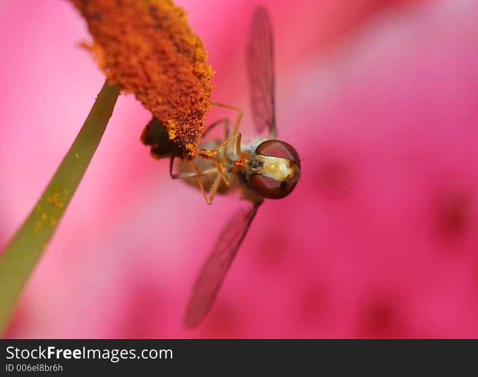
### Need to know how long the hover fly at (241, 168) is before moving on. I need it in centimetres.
1.4 centimetres

